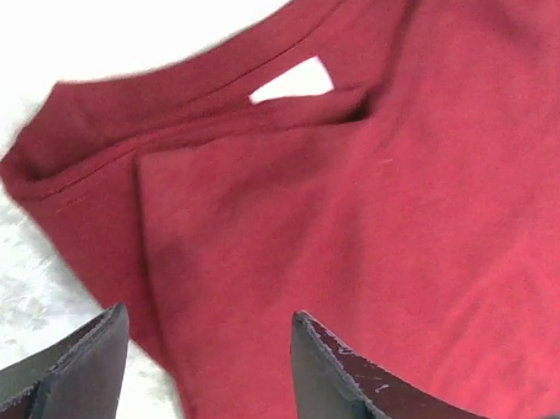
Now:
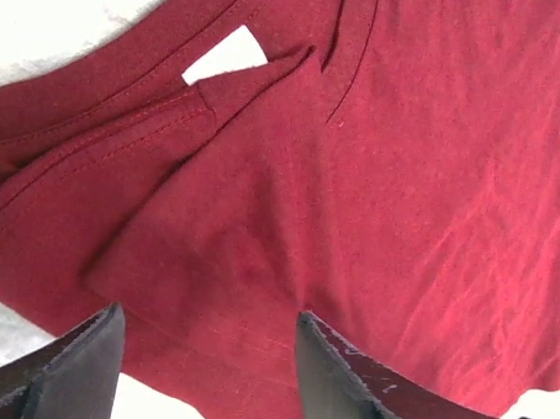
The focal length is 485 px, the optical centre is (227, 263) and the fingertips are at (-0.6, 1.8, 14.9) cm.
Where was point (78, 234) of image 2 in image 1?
[140, 215]
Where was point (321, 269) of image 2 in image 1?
[352, 300]
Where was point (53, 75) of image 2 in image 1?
[148, 76]
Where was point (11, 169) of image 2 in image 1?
[102, 146]
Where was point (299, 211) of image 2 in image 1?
[338, 236]
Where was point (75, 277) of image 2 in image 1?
[133, 257]
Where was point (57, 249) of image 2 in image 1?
[121, 225]
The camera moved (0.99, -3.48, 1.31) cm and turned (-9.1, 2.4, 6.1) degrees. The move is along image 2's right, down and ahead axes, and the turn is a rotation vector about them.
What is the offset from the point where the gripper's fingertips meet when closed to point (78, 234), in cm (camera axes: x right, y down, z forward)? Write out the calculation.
Match in image 1: (140, 215)
Lens distortion: small
Without the rotation = (140, 215) rotated by (9.1, -2.4, -6.1) degrees = (107, 146)
Disparity in y = 146 - 234 = -88 px
Pixels from centre = 146 - 263 = -117 px
Depth = (focal length * move down - pixels from centre * move ahead) / disparity = (485 * (-3.48) - (-117) * 1.31) / (-88) = (-1687.8 - (-153.27)) / (-88) = -1534.53 / (-88) = 17.4 cm
Right of the camera = (x - centre x) * depth / focal length = (78 - 227) * 17.4 / 485 = -5.3 cm
Down from the camera = (y - centre y) * depth / focal length = (234 - 263) * 17.4 / 485 = -1.0 cm
Offset = (right, down, depth) - fingertips = (-5.3, -1.0, 17.4) - (-0.6, 1.8, 14.9) = (-4.7, -2.8, 2.5) cm
If I closed now, would that point be between the fingertips? no
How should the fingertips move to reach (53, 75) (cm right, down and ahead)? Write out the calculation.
Match in image 1: (148, 76)
Lens distortion: small
Without the rotation = (148, 76) rotated by (9.1, -2.4, -6.1) degrees = (94, -9)
Disparity in y = -9 - 75 = -84 px
Pixels from centre = -9 - 263 = -272 px
Depth = (focal length * move down - pixels from centre * move ahead) / disparity = (485 * (-3.48) - (-272) * 1.31) / (-84) = (-1687.8 - (-356.32)) / (-84) = -1331.48 / (-84) = 15.9 cm
Right of the camera = (x - centre x) * depth / focal length = (53 - 227) * 15.9 / 485 = -5.7 cm
Down from the camera = (y - centre y) * depth / focal length = (75 - 263) * 15.9 / 485 = -6.2 cm
Offset = (right, down, depth) - fingertips = (-5.7, -6.2, 15.9) - (-0.6, 1.8, 14.9) = (-5.1, -8.0, 1.0) cm
If I closed now, would that point be between the fingertips? no
